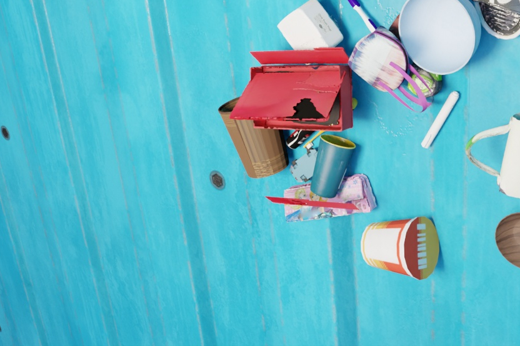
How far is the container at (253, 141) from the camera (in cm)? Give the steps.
Opposite edges: (236, 97), (271, 175)
Actual size ≈ 19.3 cm
Size in pixels = √((271 − 236)² + (175 − 97)²) = 85 px
Focal length ≈ 570 px
Distance = focal length × actual size ÷ size in pixels = 570 × 19.3 ÷ 85 = 129.4 cm
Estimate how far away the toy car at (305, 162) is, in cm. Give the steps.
Opposite edges: (307, 149), (307, 181)
Actual size ≈ 7.2 cm
Size in pixels = 181 − 149 = 32 px
Distance = focal length × actual size ÷ size in pixels = 570 × 7.2 ÷ 32 = 128.2 cm
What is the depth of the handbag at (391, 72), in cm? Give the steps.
Opposite edges: (355, 45), (430, 105)
Actual size ≈ 17.8 cm
Size in pixels = √((430 − 355)² + (105 − 45)²) = 96 px
Distance = focal length × actual size ÷ size in pixels = 570 × 17.8 ÷ 96 = 105.7 cm
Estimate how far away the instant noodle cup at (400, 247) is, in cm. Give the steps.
Opposite edges: (360, 247), (439, 247)
Actual size ≈ 16.3 cm
Size in pixels = 439 − 360 = 79 px
Distance = focal length × actual size ÷ size in pixels = 570 × 16.3 ÷ 79 = 117.6 cm
